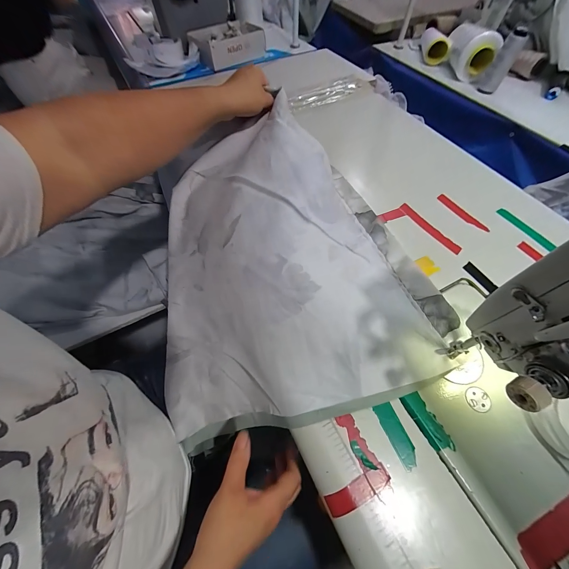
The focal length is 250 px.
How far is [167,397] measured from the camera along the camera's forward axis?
386 mm

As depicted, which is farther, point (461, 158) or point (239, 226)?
point (461, 158)

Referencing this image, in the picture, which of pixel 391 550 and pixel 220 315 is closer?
pixel 391 550

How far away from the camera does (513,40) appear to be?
1.799 ft

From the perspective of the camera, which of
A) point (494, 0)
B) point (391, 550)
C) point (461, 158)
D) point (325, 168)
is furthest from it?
point (494, 0)

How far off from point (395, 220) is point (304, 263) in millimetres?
191

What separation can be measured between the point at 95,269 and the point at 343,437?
0.802 metres

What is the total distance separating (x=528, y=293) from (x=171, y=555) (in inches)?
16.92

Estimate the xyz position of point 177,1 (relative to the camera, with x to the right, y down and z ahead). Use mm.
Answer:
(-281, -745, 666)

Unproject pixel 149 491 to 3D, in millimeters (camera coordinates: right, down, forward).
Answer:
(-156, 239, 292)

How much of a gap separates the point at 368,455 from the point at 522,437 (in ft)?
0.517

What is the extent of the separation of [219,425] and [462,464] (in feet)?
0.970

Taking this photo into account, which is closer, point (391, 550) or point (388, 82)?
point (391, 550)

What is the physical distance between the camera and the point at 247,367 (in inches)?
12.88

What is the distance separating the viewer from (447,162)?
0.523 metres

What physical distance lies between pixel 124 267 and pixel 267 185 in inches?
22.93

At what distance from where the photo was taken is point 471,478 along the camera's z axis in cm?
23.7

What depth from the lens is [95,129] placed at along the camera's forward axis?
0.883 ft

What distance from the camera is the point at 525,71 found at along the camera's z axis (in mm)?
644

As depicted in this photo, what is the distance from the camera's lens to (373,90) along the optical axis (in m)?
0.606

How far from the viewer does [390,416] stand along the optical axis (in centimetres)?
26.3

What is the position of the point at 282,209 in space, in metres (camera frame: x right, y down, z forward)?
(-0.003, -0.099, 0.335)

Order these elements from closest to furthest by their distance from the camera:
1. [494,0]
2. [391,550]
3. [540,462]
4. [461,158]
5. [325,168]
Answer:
[391,550] → [540,462] → [325,168] → [461,158] → [494,0]
